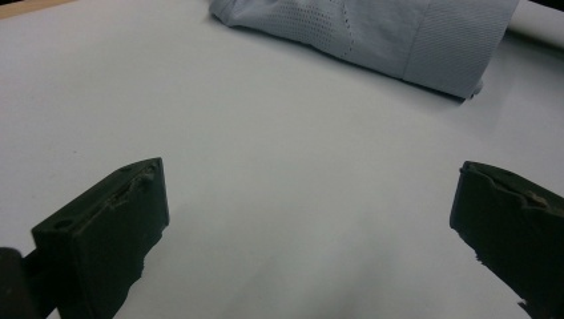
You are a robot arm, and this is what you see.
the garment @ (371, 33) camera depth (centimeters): 25
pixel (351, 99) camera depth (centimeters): 23
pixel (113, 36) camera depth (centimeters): 28
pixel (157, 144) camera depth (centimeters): 19
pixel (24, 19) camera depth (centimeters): 29
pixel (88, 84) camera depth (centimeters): 23
